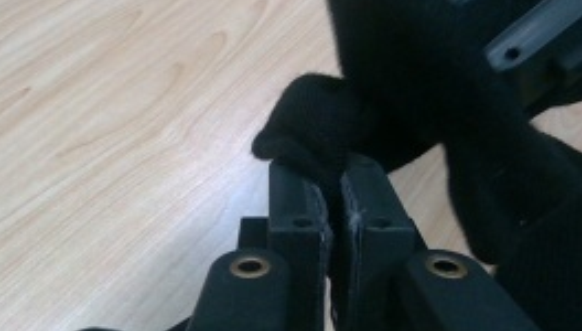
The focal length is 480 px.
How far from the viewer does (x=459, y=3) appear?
11.9 centimetres

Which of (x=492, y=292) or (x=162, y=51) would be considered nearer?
(x=492, y=292)

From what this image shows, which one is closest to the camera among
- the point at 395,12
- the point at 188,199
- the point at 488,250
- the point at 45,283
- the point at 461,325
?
the point at 461,325

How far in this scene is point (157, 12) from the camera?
0.349 metres

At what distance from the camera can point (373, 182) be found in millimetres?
95

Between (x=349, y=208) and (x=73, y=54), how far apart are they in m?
0.289

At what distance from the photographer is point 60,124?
0.915 feet

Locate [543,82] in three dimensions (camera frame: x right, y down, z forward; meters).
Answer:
(0.061, -0.020, 0.118)

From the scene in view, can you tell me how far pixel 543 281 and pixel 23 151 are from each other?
0.926 ft

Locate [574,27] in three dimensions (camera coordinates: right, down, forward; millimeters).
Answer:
(62, -30, 108)

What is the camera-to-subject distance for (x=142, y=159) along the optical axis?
26.6cm

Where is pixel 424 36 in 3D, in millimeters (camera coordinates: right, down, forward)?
(26, -25, 96)

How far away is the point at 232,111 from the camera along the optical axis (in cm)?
29.3

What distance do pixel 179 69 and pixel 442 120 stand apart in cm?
24.0

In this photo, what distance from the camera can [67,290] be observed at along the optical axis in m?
0.218

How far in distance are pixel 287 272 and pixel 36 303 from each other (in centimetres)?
18.9

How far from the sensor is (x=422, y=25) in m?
0.095

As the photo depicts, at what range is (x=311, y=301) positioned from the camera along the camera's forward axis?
82 mm

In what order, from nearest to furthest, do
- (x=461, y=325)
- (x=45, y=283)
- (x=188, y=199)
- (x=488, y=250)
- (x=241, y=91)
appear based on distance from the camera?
(x=461, y=325)
(x=488, y=250)
(x=45, y=283)
(x=188, y=199)
(x=241, y=91)

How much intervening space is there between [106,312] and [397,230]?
6.99 inches

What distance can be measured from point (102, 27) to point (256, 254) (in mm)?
309

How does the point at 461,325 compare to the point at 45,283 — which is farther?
the point at 45,283

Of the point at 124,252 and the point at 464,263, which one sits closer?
the point at 464,263
